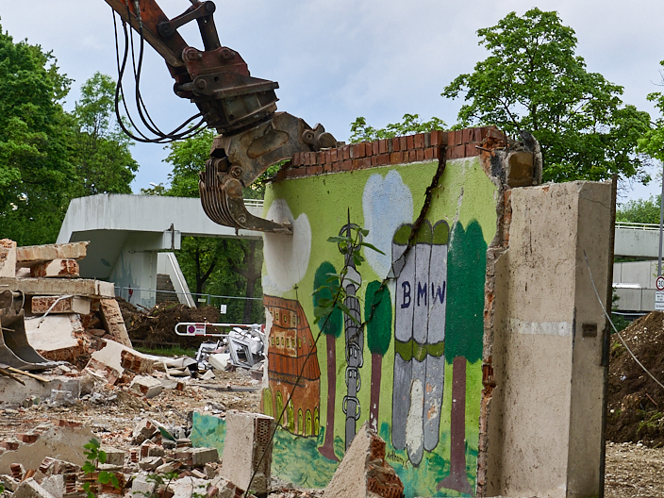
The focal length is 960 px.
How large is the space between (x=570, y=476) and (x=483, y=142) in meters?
2.64

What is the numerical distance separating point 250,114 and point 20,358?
762cm

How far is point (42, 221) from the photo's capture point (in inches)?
1690

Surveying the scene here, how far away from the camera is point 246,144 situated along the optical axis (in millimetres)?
10201

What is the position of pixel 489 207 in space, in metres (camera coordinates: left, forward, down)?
(-1.20, 7.33, -0.31)

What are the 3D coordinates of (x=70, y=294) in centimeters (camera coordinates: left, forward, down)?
(525, 1940, 92)

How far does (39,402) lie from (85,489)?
8816 mm

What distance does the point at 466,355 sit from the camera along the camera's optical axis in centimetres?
737

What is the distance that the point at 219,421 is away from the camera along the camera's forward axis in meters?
10.0

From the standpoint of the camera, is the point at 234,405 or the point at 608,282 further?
the point at 234,405

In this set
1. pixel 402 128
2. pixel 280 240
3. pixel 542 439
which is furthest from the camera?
pixel 402 128

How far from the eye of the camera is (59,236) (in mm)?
37936

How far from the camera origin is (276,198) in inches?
432

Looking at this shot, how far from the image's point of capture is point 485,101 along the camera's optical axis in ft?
104

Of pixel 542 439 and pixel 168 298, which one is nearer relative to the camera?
pixel 542 439

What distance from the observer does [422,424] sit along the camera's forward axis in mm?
7835

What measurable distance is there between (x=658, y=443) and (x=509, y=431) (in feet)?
18.1

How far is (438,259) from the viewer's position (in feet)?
26.0

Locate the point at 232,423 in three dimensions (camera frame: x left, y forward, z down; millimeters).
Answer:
(769, 7401, 1352)

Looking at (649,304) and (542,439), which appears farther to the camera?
(649,304)

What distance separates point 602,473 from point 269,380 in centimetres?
525

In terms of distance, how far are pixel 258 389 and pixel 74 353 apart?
3.40 m

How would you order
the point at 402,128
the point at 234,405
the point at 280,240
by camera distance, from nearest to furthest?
the point at 280,240 < the point at 234,405 < the point at 402,128
